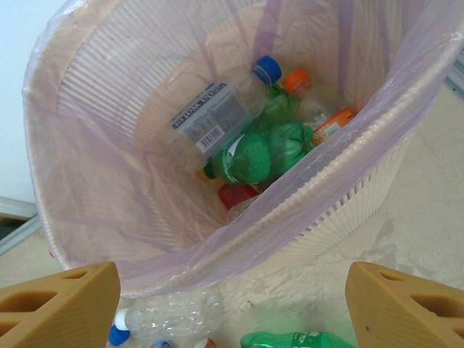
> Figure out the three-component gripper-frame offset to the blue cap @ x=266, y=69. Reply in plain English.
Should be 3.8 cm to the right, 3.0 cm up and 28.3 cm forward.
> Tell me how far the end effector's fingertips are from the green bottle @ x=262, y=156. Tell me briefly.
About 24.3 cm.
